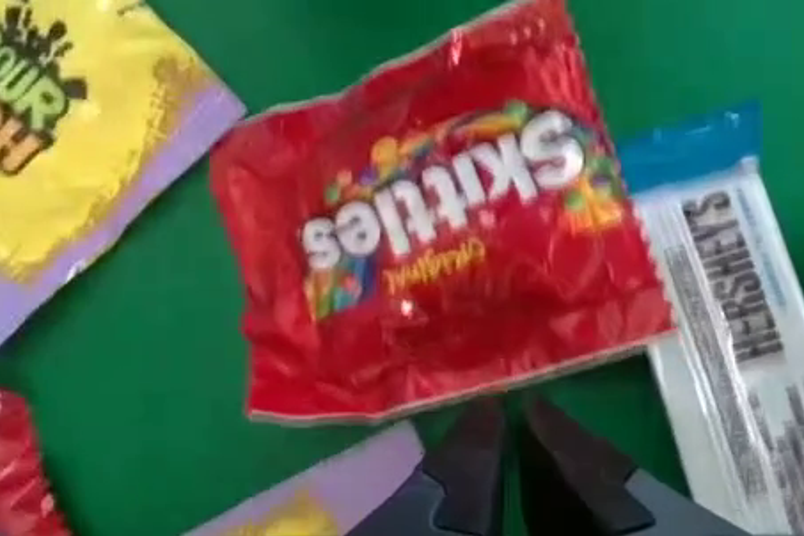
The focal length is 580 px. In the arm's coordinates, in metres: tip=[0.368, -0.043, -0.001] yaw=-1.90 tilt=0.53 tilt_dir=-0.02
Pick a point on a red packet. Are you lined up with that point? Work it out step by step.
Red packet: pixel (448, 272)
Where the gripper would land: (517, 420)
Offset right in the image ≈ -0.011 m
Offset up in the image ≈ 0.027 m
Image right, in the arm's axes = (cos(yaw), sin(yaw)) = (cos(-1.90), sin(-1.90)) = (-0.323, -0.946)
Image up, in the arm's axes = (-sin(yaw), cos(yaw)) = (0.946, -0.323)
Move = offset right × image right + offset up × image up = -0.011 × (-0.323, -0.946) + 0.027 × (0.946, -0.323) = (0.029, 0.002) m
Goal = tip + move = (0.368, -0.043) + (0.029, 0.002) = (0.397, -0.041) m
Distance to move = √(0.029² + 0.002²) = 0.029 m
Lined up (within 0.02 m)? 0.029 ≥ 0.02, so no
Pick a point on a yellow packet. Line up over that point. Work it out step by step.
Yellow packet: pixel (57, 105)
Where the gripper would land: (517, 420)
Offset right in the image ≈ -0.107 m
Offset up in the image ≈ 0.071 m
Image right, in the arm's axes = (cos(yaw), sin(yaw)) = (cos(-1.90), sin(-1.90)) = (-0.323, -0.946)
Image up, in the arm's axes = (-sin(yaw), cos(yaw)) = (0.946, -0.323)
Move = offset right × image right + offset up × image up = -0.107 × (-0.323, -0.946) + 0.071 × (0.946, -0.323) = (0.102, 0.078) m
Goal = tip + move = (0.368, -0.043) + (0.102, 0.078) = (0.470, 0.035) m
Distance to move = √(0.102² + 0.078²) = 0.128 m
Already lined up (within 0.02 m)? 0.128 ≥ 0.02, so no
